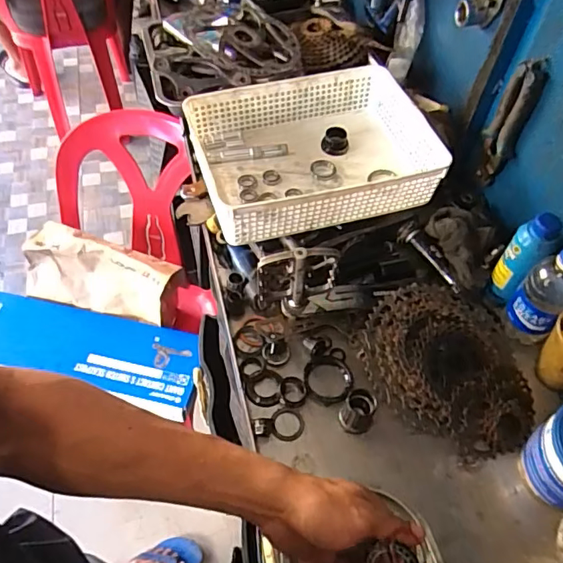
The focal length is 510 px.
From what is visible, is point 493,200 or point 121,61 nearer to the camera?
point 493,200

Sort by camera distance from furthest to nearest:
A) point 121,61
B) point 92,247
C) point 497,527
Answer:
point 121,61
point 92,247
point 497,527

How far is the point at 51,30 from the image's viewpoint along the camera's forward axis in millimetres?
1759

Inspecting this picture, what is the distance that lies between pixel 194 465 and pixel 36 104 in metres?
2.200

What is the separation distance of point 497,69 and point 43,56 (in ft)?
6.016

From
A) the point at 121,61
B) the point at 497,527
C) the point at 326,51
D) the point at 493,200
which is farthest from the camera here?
the point at 121,61

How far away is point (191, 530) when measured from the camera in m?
1.258

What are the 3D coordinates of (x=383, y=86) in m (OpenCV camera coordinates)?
(0.163, -0.313, 0.816)

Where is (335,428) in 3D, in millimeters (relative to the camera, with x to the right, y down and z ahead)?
(63, 172, 594)

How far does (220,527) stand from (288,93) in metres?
1.022

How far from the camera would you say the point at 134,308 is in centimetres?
107.6

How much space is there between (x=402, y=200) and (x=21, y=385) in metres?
0.533

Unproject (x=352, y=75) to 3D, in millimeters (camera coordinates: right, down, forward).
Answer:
(111, -324, 800)

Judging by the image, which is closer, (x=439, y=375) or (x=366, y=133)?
(x=439, y=375)

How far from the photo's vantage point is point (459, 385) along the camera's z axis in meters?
0.599

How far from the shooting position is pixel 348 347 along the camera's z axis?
0.661 m

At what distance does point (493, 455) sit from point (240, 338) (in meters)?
0.331

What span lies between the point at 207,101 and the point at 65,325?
602 mm

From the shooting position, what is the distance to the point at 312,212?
67.9 centimetres

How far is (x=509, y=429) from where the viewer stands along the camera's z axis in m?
0.587

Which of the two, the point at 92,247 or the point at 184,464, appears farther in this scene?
the point at 92,247

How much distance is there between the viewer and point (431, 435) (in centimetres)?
59.7

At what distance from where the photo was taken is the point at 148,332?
106.1 centimetres
